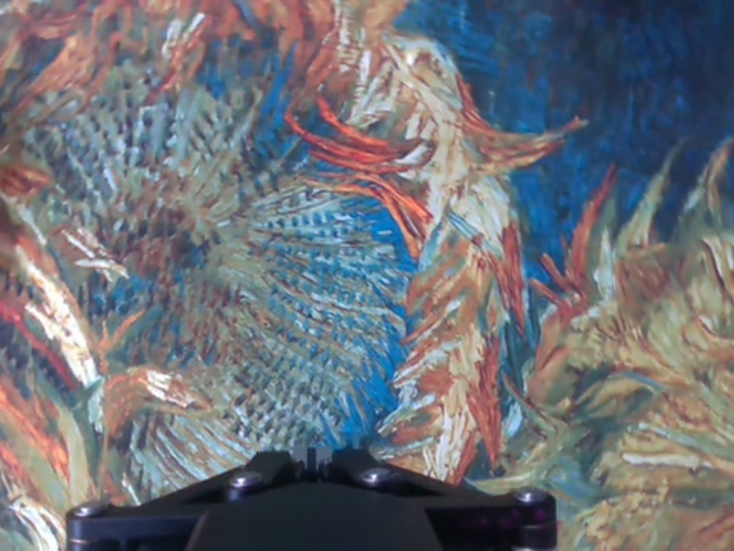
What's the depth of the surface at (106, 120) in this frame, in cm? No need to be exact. 42 cm
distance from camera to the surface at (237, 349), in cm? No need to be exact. 43 cm
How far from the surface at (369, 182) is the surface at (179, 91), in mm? 132 mm
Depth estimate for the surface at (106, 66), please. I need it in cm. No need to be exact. 42 cm
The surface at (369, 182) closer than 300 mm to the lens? no
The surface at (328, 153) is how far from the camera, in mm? 433 mm
